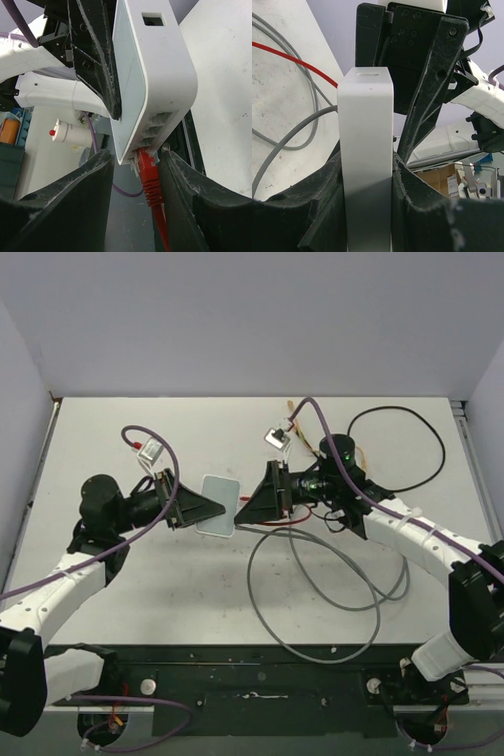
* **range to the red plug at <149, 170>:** 5.1 in
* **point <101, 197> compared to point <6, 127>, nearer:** point <101, 197>
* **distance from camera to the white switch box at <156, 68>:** 3.5 in
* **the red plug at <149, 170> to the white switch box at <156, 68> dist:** 2.5 in
